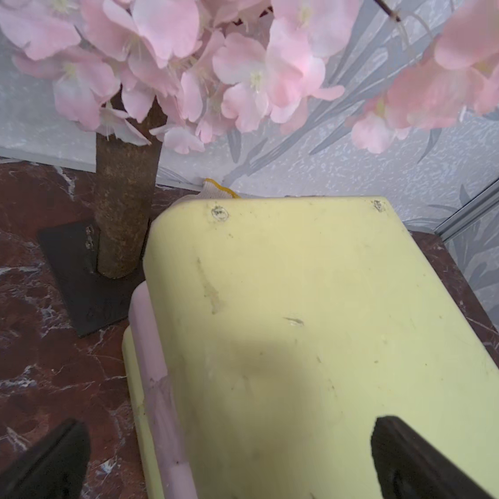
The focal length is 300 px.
The horizontal offset in the image from the tool tip to the dark base plate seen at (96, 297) is 0.15m to the left.
Ignoring sideways offset, the dark base plate is ahead of the fingertips along the gripper's axis by 0.23m.
